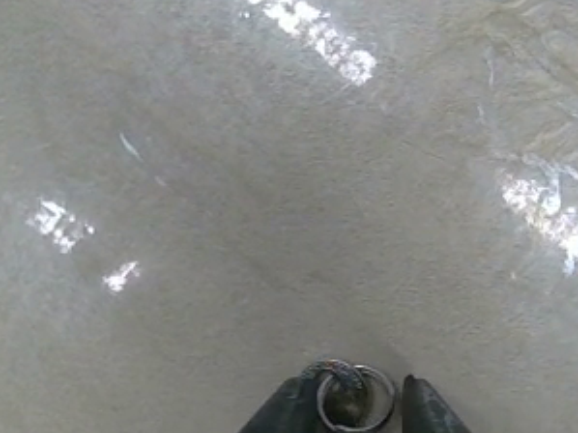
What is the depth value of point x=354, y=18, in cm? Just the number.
14.9
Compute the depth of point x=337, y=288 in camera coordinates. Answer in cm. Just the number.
15.1
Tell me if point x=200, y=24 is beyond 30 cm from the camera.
No
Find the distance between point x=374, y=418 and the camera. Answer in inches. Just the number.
5.9
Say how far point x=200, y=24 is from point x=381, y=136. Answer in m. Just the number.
0.041
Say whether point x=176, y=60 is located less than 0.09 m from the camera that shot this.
No
